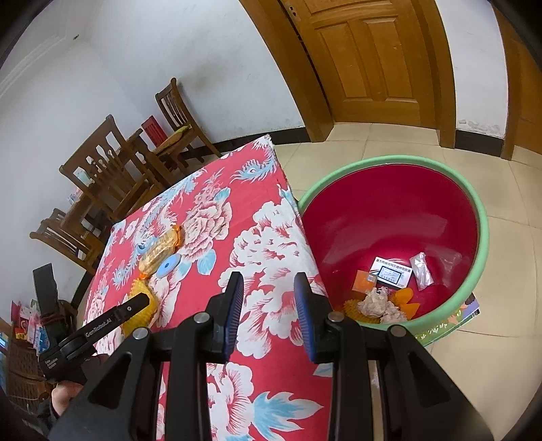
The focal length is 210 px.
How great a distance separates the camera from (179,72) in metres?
1.30

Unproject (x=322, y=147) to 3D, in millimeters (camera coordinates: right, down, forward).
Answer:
(355, -516, 1299)

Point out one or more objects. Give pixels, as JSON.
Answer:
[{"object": "basin", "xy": [481, 237]}]

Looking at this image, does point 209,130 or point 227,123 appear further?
point 209,130

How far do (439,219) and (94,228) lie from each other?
2.52m

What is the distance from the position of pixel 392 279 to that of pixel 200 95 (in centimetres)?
184.8

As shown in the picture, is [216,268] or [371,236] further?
[371,236]

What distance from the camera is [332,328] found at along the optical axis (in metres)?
0.07

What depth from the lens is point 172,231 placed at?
0.32 meters

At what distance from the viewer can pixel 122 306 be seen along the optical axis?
181 millimetres

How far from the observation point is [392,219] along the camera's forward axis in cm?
32.9

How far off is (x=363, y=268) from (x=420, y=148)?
99.1cm

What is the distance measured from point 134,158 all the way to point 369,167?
4.059 ft

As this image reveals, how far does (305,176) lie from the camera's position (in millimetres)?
1191

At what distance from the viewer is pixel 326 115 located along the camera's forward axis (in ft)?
4.34

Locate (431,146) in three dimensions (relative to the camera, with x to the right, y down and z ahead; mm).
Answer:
(939, -452, 871)

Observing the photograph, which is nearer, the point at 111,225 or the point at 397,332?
the point at 397,332

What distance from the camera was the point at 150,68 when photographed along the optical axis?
1327 mm
